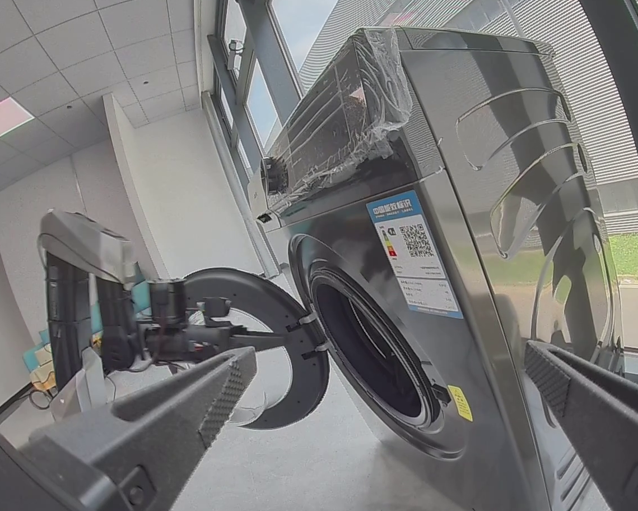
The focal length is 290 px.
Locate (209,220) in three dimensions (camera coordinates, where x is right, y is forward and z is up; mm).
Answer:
(-1696, 4505, 493)

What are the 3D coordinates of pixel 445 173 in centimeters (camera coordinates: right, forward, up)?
(9.2, 19.6, 6.0)

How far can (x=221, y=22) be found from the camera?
2.463 meters

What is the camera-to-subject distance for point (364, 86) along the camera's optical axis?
0.599ft

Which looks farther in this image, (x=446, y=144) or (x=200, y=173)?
(x=200, y=173)

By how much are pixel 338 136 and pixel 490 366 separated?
239 millimetres

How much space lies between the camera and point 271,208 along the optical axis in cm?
52.9

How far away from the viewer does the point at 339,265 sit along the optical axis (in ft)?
1.302

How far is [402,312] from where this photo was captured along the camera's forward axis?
11.54 inches

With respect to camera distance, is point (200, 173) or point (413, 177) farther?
point (200, 173)

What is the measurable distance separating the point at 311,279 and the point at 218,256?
4287 millimetres

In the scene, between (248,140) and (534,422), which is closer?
(534,422)

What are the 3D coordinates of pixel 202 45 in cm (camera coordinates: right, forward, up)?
(-152.1, 289.5, 237.0)

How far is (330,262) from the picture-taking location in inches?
16.63

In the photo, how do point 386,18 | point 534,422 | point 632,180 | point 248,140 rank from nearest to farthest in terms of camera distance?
1. point 534,422
2. point 632,180
3. point 386,18
4. point 248,140

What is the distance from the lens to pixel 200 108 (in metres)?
4.357

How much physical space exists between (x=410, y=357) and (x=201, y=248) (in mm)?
4531

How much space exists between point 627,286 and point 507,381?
578 millimetres

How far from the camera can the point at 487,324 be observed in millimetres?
215

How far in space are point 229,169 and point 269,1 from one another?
3.174m

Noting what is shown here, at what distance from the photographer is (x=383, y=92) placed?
18.1 centimetres

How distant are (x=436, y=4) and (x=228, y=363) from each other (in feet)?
3.013

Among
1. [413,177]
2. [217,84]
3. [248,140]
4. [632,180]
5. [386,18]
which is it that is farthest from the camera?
[217,84]
